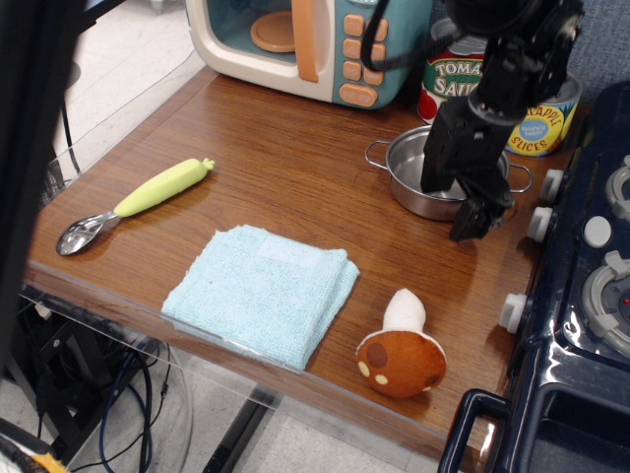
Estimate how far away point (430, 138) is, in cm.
42.2
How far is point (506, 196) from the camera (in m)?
0.41
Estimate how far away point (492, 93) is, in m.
0.39
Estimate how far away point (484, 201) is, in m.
0.42
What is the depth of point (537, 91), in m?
0.37
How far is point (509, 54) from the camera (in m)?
0.37
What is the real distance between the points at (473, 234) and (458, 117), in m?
0.11
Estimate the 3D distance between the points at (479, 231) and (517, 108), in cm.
10.8
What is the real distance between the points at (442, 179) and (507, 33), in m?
0.14
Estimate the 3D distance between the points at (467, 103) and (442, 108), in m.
0.02
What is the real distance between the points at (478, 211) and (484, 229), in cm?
3.9
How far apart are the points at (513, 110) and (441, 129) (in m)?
0.05
